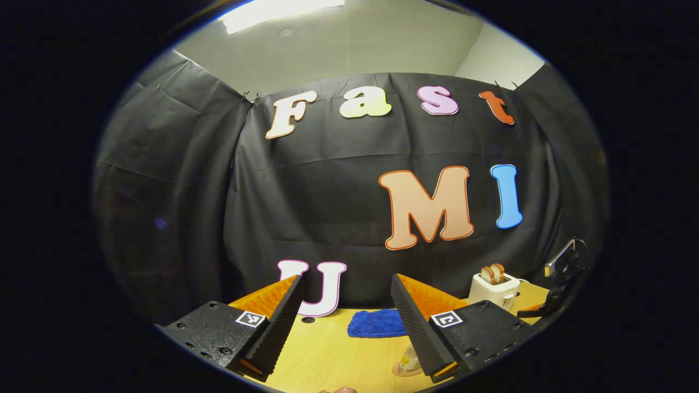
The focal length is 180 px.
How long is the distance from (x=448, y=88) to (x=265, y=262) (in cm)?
135.1

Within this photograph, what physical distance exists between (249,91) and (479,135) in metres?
1.53

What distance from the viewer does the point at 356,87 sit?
0.76 meters

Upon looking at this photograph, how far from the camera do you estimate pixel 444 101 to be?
2.074ft

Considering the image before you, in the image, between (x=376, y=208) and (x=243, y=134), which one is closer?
(x=376, y=208)

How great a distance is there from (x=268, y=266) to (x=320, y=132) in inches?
28.07

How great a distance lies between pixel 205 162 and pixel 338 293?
2.925 feet

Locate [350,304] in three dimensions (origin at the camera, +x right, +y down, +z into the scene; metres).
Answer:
(0.008, 0.490, 0.597)

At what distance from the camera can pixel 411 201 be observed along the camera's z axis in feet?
1.87

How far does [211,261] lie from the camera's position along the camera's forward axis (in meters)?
0.55

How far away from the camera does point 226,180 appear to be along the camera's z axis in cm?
70.6

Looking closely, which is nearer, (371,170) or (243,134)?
(371,170)

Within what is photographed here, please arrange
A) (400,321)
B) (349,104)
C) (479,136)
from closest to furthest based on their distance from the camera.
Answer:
(400,321) → (479,136) → (349,104)

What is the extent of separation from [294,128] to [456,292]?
3.594ft

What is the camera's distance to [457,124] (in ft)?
1.94

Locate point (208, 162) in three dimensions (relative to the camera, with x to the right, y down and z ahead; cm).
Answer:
(-67.1, -19.7, 61.6)

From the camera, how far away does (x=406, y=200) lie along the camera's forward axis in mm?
575

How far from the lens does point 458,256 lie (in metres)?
0.52

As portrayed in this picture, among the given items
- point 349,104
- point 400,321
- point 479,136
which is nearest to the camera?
point 400,321

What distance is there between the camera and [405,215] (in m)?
0.57

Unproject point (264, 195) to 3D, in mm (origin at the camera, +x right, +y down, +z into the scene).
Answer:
(-373, -20, 703)

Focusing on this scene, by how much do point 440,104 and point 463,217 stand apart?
1.959ft
